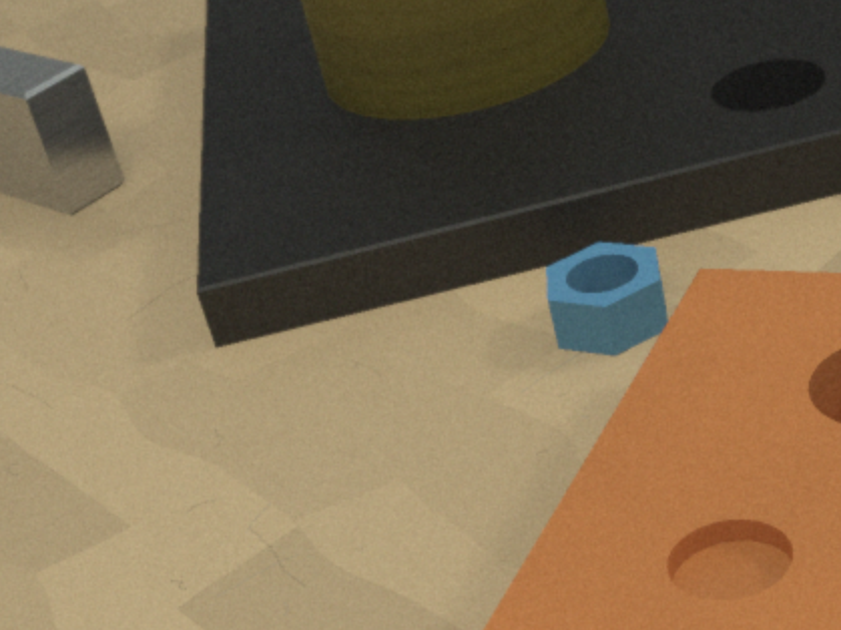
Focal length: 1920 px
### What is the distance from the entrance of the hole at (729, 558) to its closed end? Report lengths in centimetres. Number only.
0.3

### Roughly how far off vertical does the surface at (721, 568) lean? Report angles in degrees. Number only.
90

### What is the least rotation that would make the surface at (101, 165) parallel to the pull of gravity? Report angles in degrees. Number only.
0

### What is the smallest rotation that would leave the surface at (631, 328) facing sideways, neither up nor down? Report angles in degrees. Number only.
0

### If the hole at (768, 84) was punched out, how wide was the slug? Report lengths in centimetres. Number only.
1.8

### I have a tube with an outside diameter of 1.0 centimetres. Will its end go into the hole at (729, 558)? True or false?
True.

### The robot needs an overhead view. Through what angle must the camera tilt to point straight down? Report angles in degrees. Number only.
60

